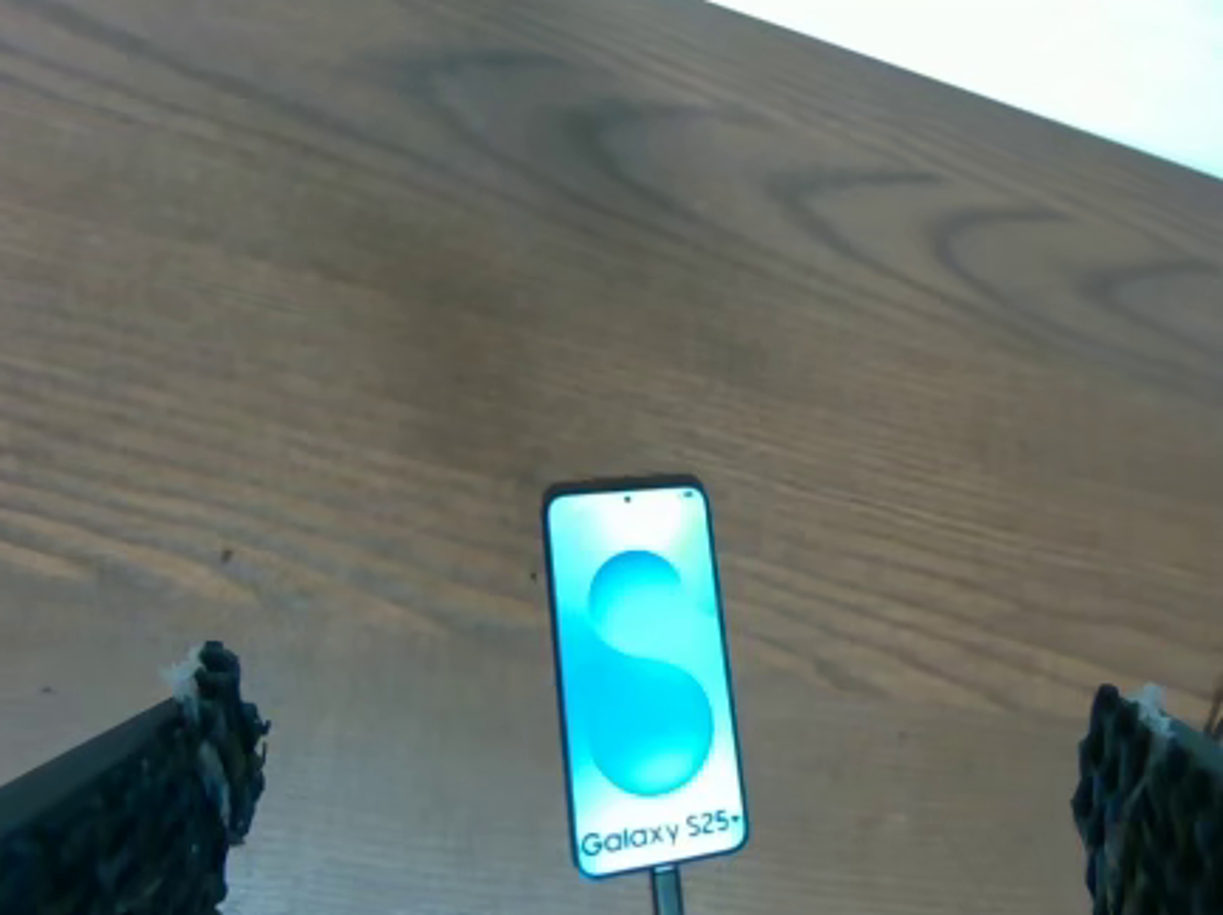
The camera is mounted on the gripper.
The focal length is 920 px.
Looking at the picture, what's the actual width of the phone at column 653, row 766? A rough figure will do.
roughly 75 millimeters

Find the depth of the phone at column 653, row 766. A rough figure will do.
roughly 383 millimeters

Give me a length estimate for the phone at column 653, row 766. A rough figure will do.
roughly 160 millimeters

